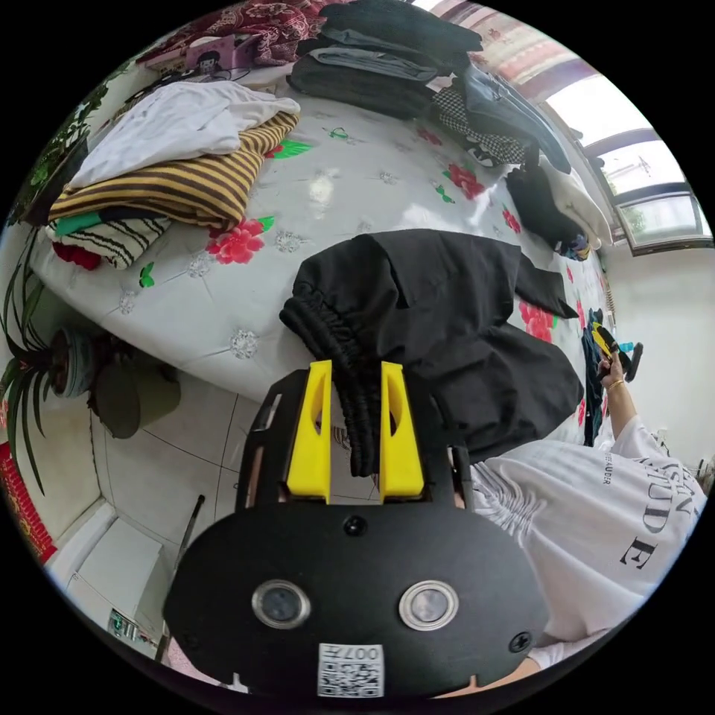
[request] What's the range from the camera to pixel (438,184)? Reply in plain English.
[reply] That's 33.9 centimetres.
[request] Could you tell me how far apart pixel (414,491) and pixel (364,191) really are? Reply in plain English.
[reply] I'd say 40.1 centimetres.
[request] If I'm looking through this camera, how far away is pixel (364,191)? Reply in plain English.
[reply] Looks like 28.3 centimetres.
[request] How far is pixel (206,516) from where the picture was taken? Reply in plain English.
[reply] About 84.4 centimetres.
